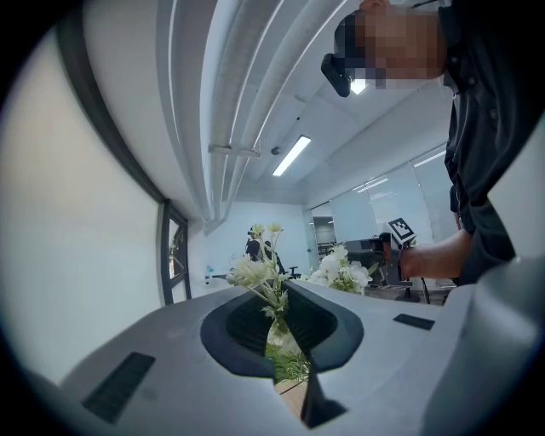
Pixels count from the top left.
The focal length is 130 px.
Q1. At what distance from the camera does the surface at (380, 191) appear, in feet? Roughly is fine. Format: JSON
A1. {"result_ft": 7}

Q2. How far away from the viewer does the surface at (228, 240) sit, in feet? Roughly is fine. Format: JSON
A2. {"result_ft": 10}

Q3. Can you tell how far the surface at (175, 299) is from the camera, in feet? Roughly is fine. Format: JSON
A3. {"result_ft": 4}

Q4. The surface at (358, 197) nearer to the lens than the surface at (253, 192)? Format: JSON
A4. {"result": true}

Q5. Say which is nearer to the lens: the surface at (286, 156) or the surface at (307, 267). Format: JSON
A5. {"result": "surface at (286, 156)"}

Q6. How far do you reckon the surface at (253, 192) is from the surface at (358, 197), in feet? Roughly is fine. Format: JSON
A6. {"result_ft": 9}

